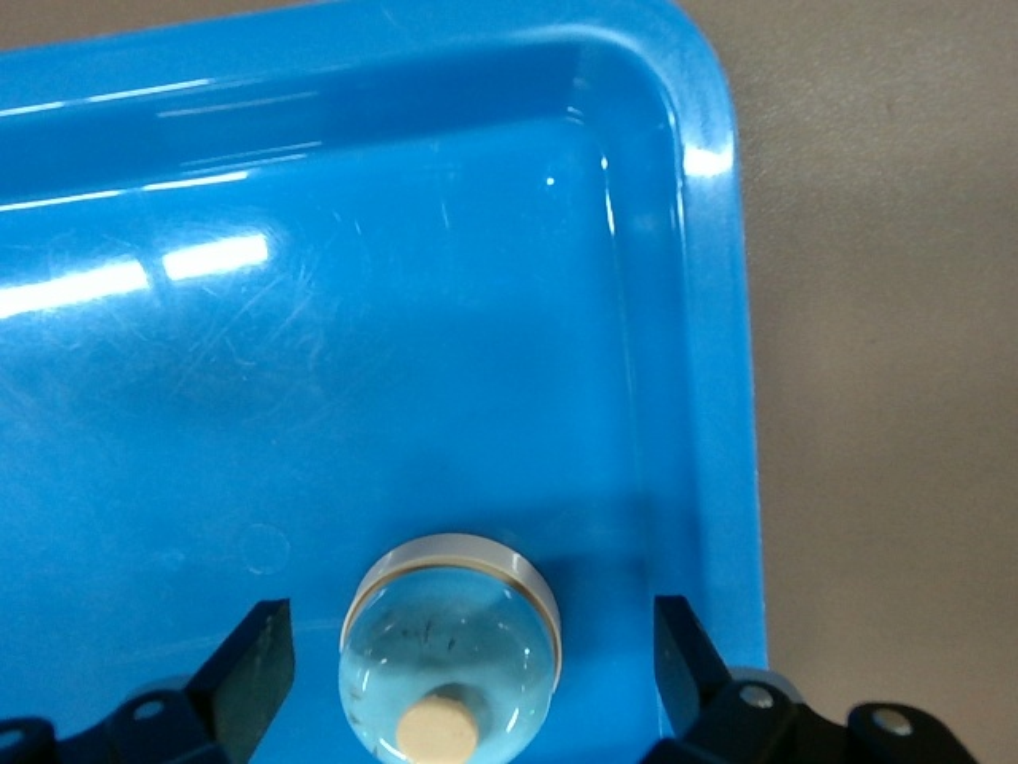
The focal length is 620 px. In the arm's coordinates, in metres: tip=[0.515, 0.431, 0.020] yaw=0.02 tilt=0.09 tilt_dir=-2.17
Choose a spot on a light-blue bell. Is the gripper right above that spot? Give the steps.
Light-blue bell: pixel (452, 643)
Where the gripper would land: (472, 608)
Offset right in the image ≈ -0.004 m
Offset up in the image ≈ -0.002 m
Image right, in the arm's axes = (cos(yaw), sin(yaw)) = (cos(0.02), sin(0.02)) = (1.000, 0.020)
Image up, in the arm's axes = (-sin(yaw), cos(yaw)) = (-0.020, 1.000)
Move = offset right * image right + offset up * image up = -0.004 * (1.000, 0.020) + (-0.002) * (-0.020, 1.000) = (-0.004, -0.002) m
Target = tip + move = (0.515, 0.431) + (-0.004, -0.002) = (0.511, 0.429) m
Length of the move = sqrt((-0.004)^2 + (-0.002)^2) = 0.004 m
Lined up (within 0.02 m)? 0.004 < 0.02, so yes
